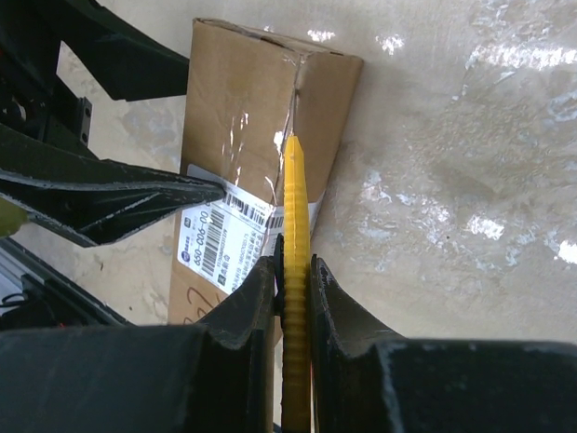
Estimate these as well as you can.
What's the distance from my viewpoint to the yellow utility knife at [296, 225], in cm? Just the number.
12.9
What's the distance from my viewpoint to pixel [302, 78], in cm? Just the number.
17.3
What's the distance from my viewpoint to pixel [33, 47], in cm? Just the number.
19.0
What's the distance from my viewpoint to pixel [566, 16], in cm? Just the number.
16.4
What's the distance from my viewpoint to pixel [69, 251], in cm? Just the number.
53.7
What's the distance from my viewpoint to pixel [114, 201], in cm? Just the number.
20.0
